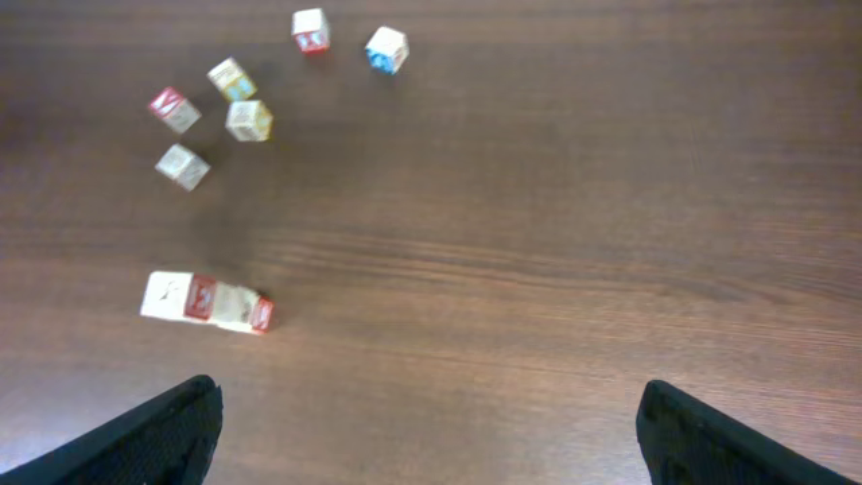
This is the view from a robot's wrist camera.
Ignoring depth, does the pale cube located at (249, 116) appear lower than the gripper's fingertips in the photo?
No.

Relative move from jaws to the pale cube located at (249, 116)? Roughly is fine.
Travel 18 centimeters to the left, 0 centimeters up and 38 centimeters forward.

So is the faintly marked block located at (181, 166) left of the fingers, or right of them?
Left!

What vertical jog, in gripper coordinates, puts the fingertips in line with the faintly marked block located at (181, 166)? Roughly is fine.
The TCP, moving up or down in the tool frame to center on the faintly marked block located at (181, 166), needs to go 4 centimeters down.

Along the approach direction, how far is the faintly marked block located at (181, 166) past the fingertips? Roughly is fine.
About 35 centimeters.

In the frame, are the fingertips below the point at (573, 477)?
No.

